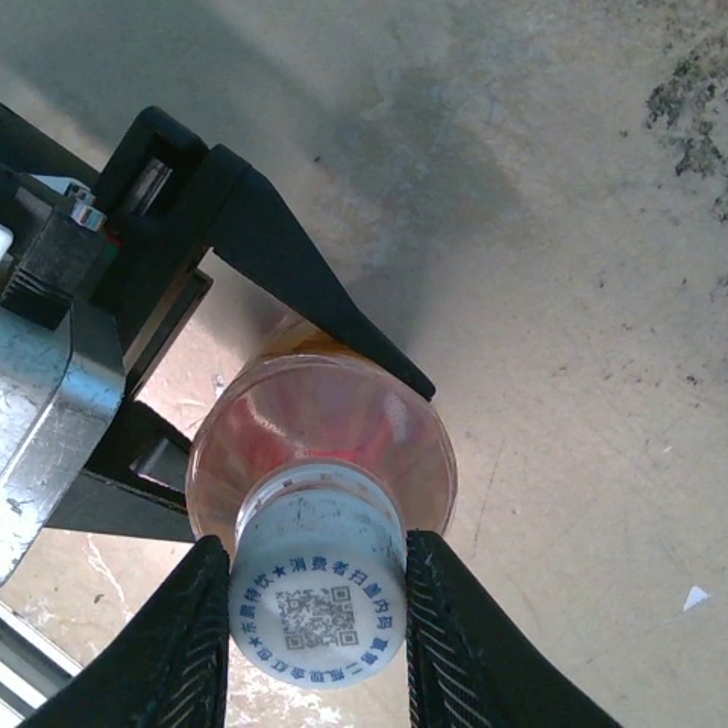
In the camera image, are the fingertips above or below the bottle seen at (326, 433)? The fingertips appear below the bottle seen at (326, 433) in the camera image.
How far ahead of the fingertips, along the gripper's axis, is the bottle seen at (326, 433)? It's 4.2 cm.
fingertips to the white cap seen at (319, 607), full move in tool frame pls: Should be 0.0 cm to the left, 0.3 cm down and 0.7 cm back.
